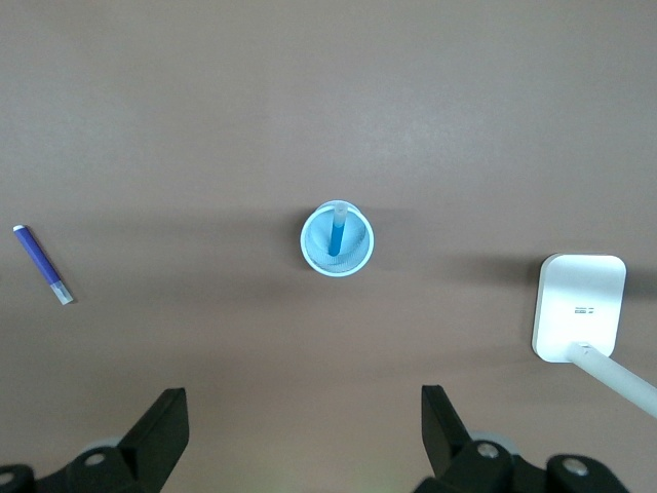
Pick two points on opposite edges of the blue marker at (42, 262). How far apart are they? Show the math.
Physical size ≈ 13.4 cm
Edges: (17, 225), (69, 302)
Size in the image = √((69 − 17)² + (302 − 225)²) = 93 px
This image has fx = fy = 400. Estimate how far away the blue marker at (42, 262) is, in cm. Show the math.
Depth = focal length × physical size / size in the image = 400 × 13.4 / 93 = 57.6 cm
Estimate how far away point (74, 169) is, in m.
0.569
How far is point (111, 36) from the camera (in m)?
0.532
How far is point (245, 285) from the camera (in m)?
0.601
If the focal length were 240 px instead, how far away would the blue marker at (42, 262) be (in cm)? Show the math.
Depth = focal length × physical size / size in the image = 240 × 13.4 / 93 = 34.6 cm
